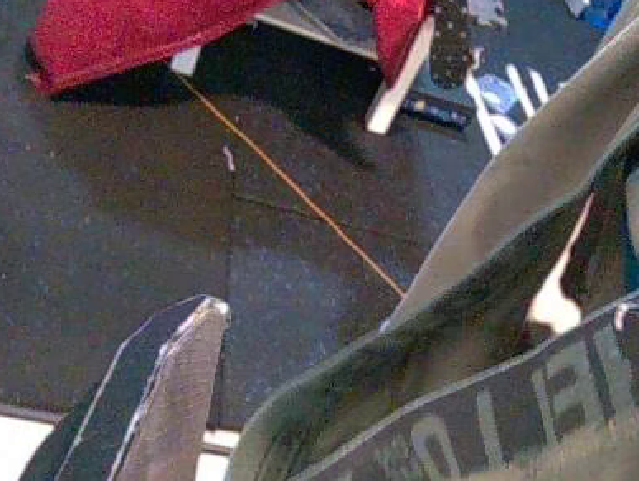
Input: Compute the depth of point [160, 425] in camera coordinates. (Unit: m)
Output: 0.084
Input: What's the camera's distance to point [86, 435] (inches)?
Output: 3.0
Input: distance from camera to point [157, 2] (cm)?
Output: 109.6
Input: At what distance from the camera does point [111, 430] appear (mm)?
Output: 77
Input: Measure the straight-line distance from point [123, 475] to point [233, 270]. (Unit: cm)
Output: 101.7
